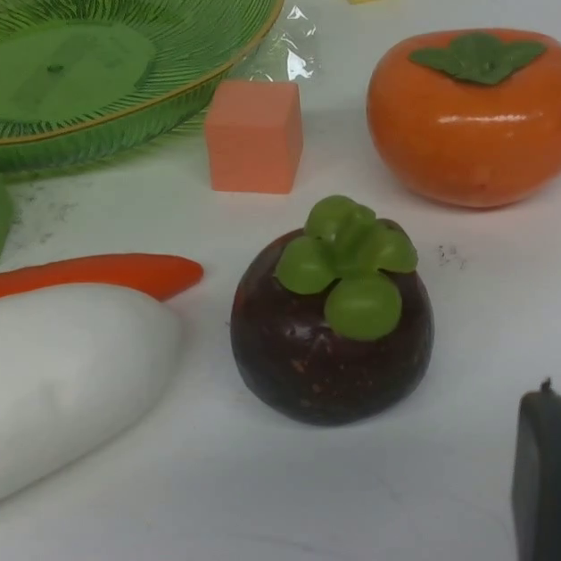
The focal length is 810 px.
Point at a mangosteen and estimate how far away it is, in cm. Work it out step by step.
Position in the image: (330, 319)
Opposite edges: (254, 393), (416, 252)
Apparent size = √((416 - 254)² + (393 - 252)²) = 215 px
True size ≈ 6.4 cm
Distance from the camera = focal length × true size / apparent size = 810 × 6.4 / 215 = 24.1 cm
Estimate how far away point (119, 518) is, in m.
0.238
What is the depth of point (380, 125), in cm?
31.5
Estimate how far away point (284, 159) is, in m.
0.327
